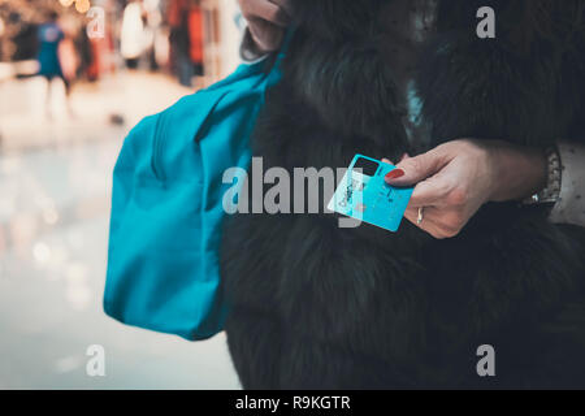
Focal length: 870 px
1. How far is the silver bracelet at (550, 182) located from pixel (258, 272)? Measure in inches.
12.3
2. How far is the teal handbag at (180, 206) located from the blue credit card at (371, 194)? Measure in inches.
10.2
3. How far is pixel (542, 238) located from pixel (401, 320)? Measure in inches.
6.3
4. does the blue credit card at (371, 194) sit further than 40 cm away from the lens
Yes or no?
Yes
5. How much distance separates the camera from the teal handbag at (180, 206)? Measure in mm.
962
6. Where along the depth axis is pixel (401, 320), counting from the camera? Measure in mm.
856
